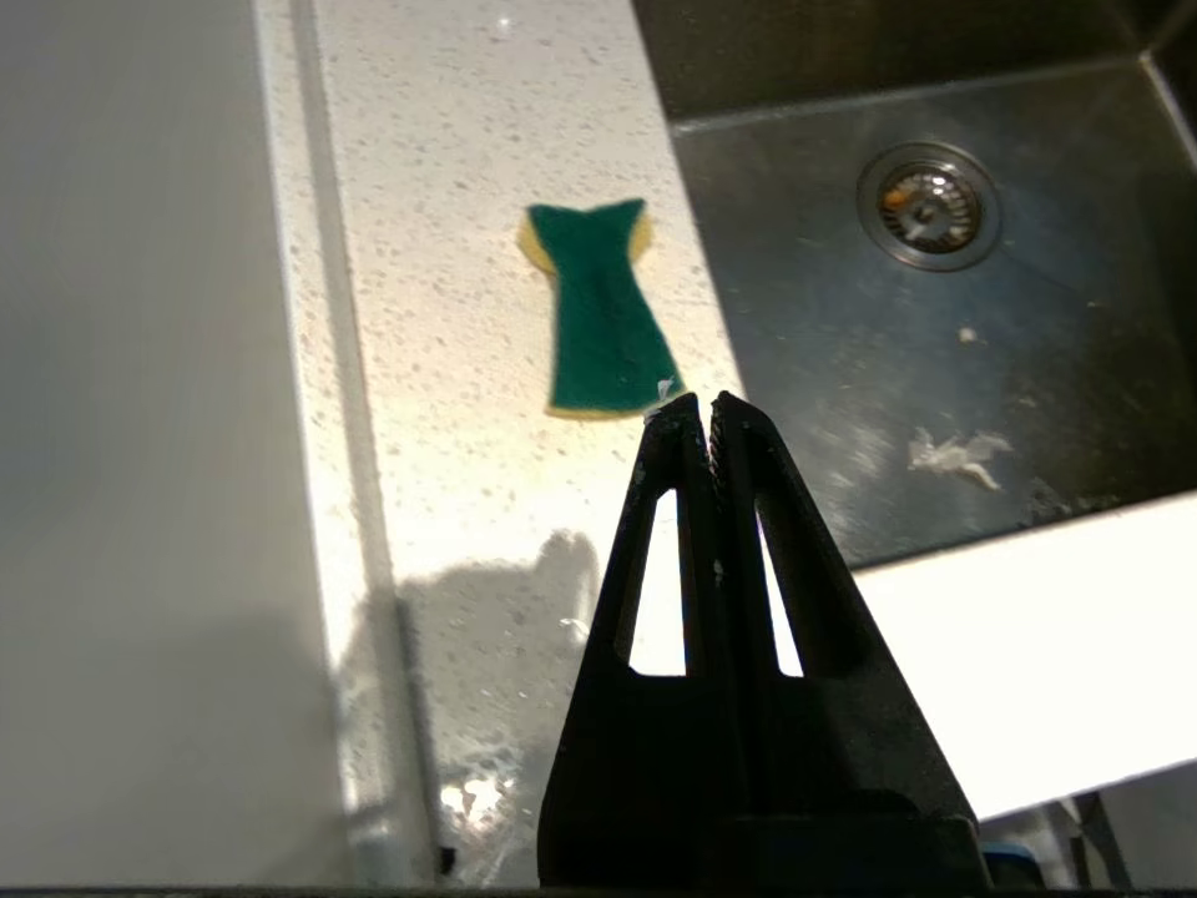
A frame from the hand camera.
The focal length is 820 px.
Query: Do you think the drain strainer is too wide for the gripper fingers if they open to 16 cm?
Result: No.
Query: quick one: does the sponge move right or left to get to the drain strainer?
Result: right
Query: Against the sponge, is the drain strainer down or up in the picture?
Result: up
